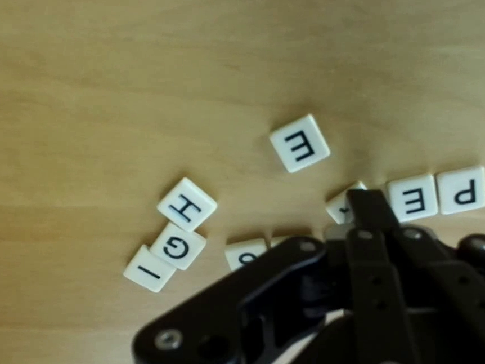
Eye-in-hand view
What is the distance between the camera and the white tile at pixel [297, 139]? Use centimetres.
Approx. 16.1 centimetres
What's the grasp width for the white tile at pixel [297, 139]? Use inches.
Approx. 0.7 inches
